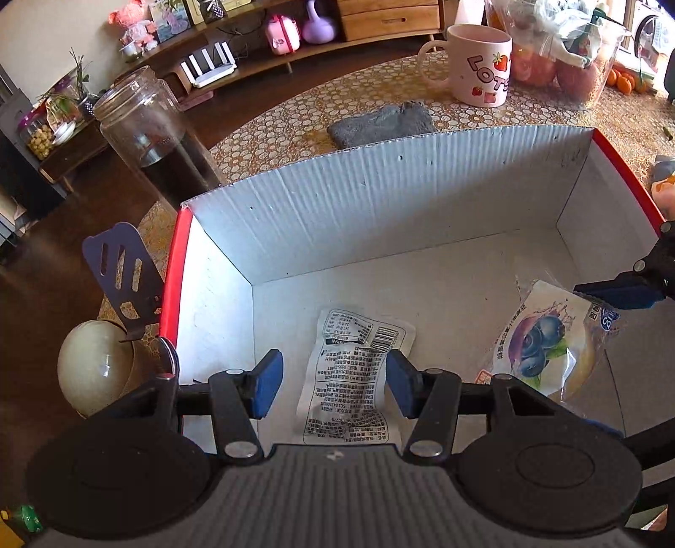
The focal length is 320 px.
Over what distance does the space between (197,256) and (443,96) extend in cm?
35.5

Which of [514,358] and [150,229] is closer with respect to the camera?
[514,358]

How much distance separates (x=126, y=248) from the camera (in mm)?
167

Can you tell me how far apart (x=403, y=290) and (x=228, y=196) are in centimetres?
13.7

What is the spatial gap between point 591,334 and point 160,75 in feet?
5.850

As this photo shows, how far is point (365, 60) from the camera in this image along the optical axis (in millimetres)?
1331

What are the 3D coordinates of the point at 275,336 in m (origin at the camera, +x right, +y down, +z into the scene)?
(-0.044, 0.042, 0.234)

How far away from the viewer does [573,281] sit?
198 millimetres

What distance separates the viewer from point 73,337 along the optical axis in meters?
0.182

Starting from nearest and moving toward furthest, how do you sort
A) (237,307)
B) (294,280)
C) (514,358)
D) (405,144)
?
(514,358) < (405,144) < (237,307) < (294,280)

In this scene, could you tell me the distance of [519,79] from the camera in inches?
12.61

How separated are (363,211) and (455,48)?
10.27 inches

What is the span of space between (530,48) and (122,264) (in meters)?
0.490

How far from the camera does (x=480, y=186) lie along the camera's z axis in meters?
0.185

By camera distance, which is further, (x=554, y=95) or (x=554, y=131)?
(x=554, y=95)

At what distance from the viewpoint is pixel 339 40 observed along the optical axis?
121.9 cm

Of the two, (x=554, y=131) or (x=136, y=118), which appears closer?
(x=554, y=131)

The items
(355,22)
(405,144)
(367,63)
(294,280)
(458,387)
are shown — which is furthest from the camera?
(367,63)

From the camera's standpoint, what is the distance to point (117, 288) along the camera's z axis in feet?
0.598

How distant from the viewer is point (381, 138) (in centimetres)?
30.4

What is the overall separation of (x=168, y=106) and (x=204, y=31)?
1.433 m

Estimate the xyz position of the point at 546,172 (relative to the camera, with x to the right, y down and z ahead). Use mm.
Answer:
(145, -74, 172)

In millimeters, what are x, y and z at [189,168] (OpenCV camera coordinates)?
(-124, -96, 239)
